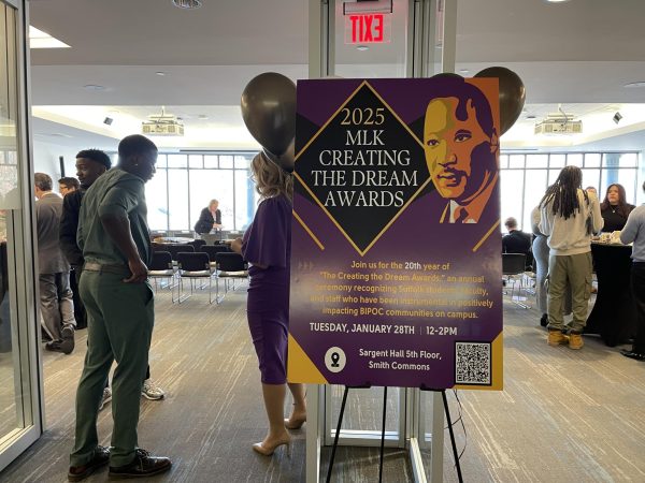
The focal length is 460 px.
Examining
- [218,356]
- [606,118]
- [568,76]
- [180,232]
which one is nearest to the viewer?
[218,356]

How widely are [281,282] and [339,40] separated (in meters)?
1.15

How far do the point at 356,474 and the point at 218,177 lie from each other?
12159 mm

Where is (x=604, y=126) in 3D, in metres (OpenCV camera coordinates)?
(6.34, -2.60, 10.27)

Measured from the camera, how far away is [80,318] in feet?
16.3

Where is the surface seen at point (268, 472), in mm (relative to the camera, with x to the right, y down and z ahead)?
(-269, 1147, 2262)

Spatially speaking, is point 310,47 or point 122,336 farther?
point 122,336

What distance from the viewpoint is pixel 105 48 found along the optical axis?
12.8 feet

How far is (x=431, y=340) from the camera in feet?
4.45

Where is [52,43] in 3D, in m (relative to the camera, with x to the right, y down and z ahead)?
(-2.26, -1.66, 3.83)

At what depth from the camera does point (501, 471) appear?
231cm

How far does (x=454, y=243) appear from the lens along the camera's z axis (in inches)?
53.2

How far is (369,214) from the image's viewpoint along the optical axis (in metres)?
1.40

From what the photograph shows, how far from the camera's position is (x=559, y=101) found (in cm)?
636

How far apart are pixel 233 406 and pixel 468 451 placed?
58.8 inches

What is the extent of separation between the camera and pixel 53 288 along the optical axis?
4.20 m

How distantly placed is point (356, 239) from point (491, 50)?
326 cm

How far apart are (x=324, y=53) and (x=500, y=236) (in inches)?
39.8

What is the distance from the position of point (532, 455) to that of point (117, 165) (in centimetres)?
260

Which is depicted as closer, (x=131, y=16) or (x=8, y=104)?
(x=8, y=104)

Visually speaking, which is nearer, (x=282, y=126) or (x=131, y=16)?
(x=282, y=126)

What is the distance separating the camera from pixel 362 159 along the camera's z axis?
1405 mm

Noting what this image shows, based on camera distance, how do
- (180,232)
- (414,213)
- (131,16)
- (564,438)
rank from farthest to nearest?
(180,232)
(131,16)
(564,438)
(414,213)
